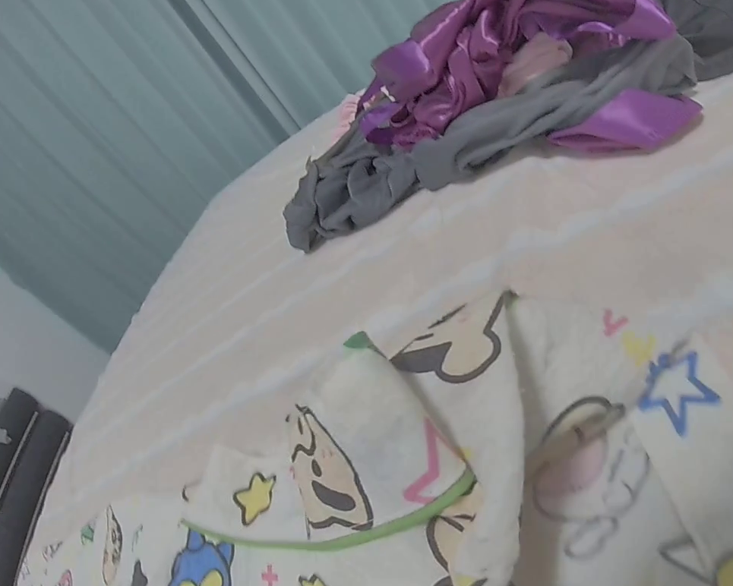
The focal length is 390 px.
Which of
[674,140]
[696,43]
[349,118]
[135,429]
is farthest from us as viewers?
[349,118]

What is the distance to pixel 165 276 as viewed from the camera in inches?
33.83

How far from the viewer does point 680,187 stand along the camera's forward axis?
146 mm

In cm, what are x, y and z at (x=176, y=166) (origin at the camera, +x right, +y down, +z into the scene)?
(-78.0, -52.5, 159.1)

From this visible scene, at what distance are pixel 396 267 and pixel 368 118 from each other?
0.201 metres

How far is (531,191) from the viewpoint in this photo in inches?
8.36

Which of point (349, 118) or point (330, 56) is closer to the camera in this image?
point (349, 118)

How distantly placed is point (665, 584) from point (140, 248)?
6.903 ft

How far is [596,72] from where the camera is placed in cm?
20.4

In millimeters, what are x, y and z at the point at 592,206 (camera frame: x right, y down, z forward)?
(107, -46, 173)

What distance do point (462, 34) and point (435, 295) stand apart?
0.173 metres

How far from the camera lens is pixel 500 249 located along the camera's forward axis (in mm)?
190

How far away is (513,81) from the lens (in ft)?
0.793

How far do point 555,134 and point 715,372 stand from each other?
17.7 cm

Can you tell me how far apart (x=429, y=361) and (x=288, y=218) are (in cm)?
27.3

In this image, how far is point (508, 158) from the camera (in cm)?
25.4

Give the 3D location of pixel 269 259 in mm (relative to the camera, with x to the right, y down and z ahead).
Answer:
(-98, -35, 409)

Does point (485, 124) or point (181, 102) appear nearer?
point (485, 124)

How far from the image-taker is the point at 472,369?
0.092 m

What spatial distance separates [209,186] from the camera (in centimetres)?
164.6

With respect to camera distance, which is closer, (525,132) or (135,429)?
(525,132)

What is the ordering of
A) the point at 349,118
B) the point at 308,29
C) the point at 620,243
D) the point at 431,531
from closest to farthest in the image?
the point at 431,531 < the point at 620,243 < the point at 349,118 < the point at 308,29

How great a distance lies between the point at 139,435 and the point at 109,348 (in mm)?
2202
